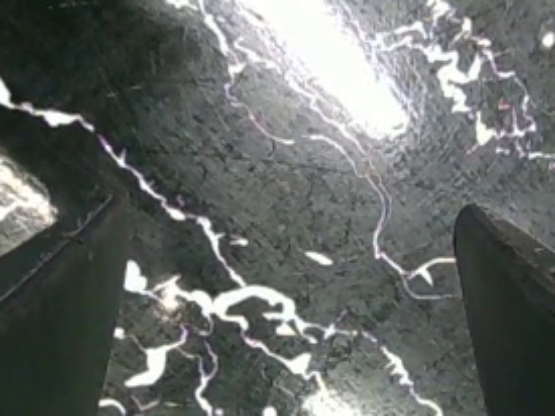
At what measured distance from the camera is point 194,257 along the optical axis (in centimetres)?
24.0

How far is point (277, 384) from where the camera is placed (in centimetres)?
27.0

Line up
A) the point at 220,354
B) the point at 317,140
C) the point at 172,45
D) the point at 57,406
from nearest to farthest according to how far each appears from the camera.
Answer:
the point at 57,406 → the point at 172,45 → the point at 317,140 → the point at 220,354

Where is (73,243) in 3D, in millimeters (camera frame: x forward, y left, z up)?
(122, 31, -5)

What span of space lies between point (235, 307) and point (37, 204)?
71 millimetres

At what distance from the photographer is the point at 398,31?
230mm

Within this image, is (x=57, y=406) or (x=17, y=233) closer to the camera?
(x=57, y=406)

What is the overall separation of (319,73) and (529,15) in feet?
0.24

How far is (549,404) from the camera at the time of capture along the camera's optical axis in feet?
0.33

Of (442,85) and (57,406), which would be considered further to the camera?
(442,85)

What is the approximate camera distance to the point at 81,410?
0.418 feet

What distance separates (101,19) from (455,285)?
0.502 feet

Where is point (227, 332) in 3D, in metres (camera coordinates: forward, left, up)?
(0.255, 0.016, -0.039)

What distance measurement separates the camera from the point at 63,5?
0.644ft

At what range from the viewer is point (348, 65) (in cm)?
22.9

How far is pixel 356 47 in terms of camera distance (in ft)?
0.75

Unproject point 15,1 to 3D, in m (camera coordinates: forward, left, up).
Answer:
(0.192, 0.065, 0.051)

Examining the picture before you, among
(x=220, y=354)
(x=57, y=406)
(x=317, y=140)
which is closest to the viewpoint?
(x=57, y=406)

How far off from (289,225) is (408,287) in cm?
5.3

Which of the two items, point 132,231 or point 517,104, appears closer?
point 132,231

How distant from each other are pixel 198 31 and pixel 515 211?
0.13 m

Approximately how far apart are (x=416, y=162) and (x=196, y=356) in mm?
93

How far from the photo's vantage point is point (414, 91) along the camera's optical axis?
0.24 metres
